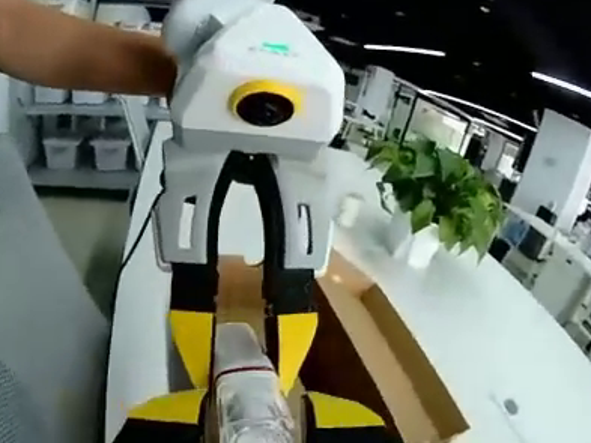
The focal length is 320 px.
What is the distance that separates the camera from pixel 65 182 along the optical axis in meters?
1.917

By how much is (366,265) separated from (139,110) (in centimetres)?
97.7

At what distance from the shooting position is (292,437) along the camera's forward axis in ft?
0.293

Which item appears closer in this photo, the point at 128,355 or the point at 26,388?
the point at 26,388

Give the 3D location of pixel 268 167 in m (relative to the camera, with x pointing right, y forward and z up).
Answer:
(-0.014, 0.165, 0.028)

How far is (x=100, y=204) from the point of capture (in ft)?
6.791

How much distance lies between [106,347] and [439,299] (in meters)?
0.647

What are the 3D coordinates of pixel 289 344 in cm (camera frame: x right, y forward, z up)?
(-0.2, 14.7, -6.0)

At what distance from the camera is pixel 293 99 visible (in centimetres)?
11.4

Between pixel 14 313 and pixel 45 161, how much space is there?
2691mm

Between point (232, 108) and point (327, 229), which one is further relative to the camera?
point (327, 229)

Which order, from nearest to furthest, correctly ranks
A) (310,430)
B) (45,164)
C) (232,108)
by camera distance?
(310,430) → (232,108) → (45,164)

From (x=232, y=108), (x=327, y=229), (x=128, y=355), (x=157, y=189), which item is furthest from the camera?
(x=157, y=189)

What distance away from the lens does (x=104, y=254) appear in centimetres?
160.7

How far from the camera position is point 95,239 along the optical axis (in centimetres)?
169.7

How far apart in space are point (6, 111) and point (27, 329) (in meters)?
2.238

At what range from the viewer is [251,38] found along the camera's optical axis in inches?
4.00

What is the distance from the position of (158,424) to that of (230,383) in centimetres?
4.8

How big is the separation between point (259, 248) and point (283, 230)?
0.464 metres

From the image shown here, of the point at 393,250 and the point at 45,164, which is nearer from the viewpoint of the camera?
the point at 393,250

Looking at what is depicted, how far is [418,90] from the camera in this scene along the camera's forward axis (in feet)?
18.947

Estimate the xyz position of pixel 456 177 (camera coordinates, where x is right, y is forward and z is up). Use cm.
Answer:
(35.1, 62.6, 9.8)

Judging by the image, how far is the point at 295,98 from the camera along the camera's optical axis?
0.373 feet
